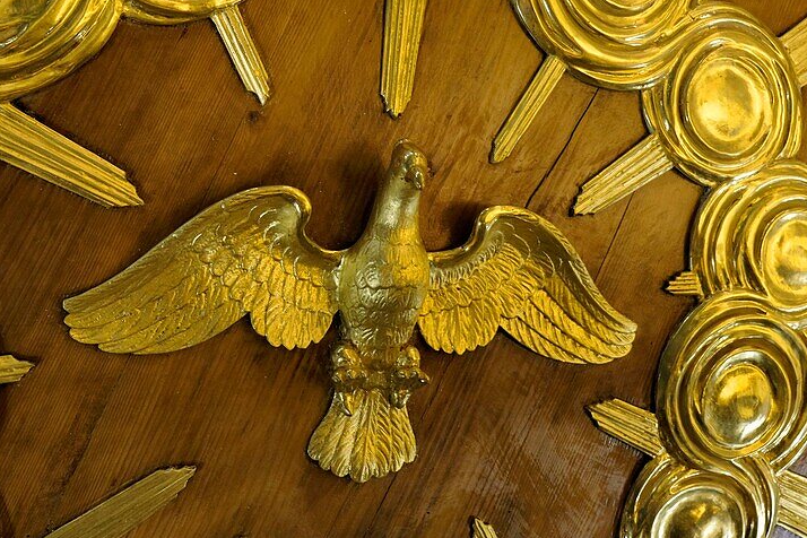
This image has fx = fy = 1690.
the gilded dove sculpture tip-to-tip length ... 0.49 m
